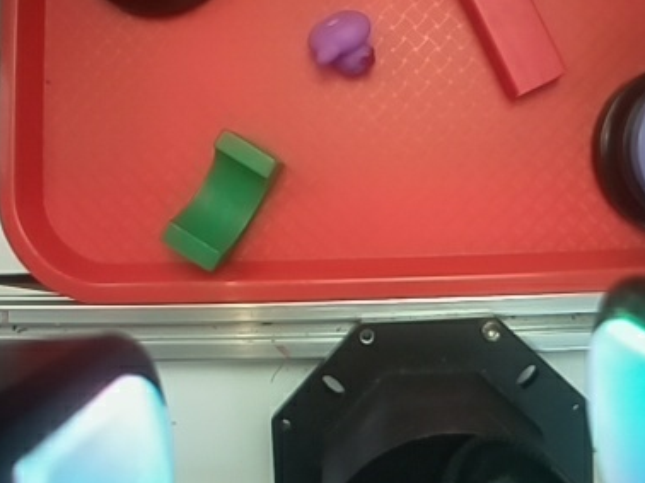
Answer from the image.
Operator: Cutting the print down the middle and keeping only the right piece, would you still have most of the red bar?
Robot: Yes
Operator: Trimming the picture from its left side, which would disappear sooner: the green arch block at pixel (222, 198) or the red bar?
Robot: The green arch block
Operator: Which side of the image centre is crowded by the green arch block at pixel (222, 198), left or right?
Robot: Left
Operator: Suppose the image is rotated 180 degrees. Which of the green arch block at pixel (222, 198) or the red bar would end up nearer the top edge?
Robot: The green arch block
